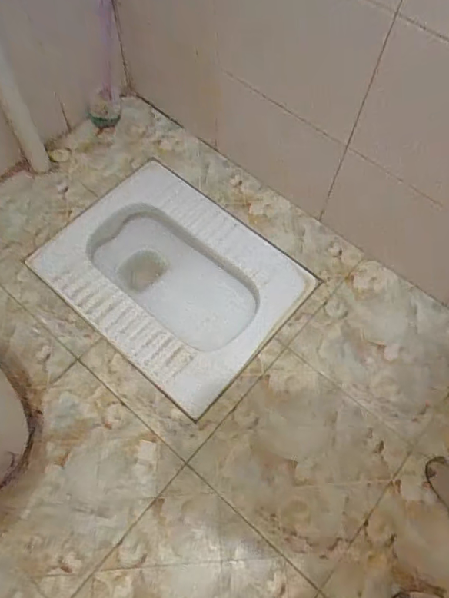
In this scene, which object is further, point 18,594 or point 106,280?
point 106,280

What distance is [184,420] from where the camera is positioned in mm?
845

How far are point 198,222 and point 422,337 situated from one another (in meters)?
0.556

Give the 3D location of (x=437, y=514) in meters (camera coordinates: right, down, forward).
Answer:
(0.365, 0.370, 0.759)

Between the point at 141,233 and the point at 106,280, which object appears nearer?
the point at 106,280

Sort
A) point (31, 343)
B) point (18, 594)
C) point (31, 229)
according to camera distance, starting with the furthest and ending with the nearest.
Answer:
point (31, 229) > point (31, 343) > point (18, 594)

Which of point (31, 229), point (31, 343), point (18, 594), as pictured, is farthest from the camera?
point (31, 229)

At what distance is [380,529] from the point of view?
75.8 centimetres

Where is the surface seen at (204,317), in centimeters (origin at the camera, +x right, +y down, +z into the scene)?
(-4.6, 4.4, 103.1)

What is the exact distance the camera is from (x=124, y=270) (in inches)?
46.20

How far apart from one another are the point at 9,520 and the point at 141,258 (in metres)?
0.649

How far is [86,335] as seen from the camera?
91.7 centimetres

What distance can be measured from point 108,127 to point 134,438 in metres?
0.789

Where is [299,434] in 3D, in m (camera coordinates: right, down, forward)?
(0.141, 0.255, 0.831)

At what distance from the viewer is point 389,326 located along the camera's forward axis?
37.08 inches

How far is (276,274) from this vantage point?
3.228 ft

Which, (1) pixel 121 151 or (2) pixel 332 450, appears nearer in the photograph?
(2) pixel 332 450

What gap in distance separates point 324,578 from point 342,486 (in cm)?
14.8

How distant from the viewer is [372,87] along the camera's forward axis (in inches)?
28.56

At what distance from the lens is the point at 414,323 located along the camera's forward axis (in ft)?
3.091

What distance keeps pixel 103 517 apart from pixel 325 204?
31.11 inches

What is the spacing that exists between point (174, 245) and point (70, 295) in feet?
1.005

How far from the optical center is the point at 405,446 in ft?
2.690
